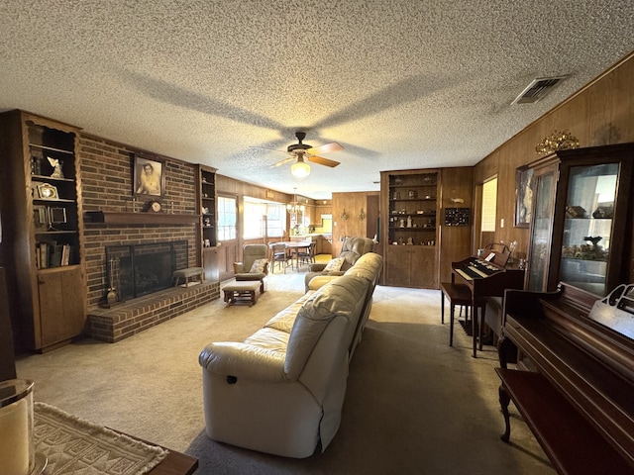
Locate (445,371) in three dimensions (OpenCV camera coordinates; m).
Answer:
(1.17, 1.22, 2.47)

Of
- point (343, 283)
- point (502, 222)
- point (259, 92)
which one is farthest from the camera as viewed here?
point (502, 222)

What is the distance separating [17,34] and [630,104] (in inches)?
144

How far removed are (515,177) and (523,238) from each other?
2.53ft

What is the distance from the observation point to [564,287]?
1.81 m

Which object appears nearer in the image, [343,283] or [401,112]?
[343,283]

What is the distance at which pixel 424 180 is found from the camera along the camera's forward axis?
5555 mm

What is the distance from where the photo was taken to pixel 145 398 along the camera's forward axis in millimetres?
2090

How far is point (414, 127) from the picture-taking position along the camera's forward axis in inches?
118

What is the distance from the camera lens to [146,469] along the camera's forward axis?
831 mm

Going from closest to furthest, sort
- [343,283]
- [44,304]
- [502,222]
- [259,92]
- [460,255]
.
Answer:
[343,283] → [259,92] → [44,304] → [502,222] → [460,255]

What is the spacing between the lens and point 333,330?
1.44 meters

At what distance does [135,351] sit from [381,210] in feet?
15.3

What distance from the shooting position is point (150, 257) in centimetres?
406

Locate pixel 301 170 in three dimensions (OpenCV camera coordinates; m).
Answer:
(-0.17, -0.75, 3.07)

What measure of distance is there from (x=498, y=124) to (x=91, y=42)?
138 inches

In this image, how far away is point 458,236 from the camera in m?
5.20

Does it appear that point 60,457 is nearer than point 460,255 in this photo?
Yes

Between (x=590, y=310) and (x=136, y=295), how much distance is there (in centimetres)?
469

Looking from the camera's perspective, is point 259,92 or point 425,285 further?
point 425,285

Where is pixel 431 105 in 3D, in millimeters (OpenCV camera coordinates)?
(1021, -1180, 2430)

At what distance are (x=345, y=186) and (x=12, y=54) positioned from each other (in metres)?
6.56

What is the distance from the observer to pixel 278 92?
7.22ft
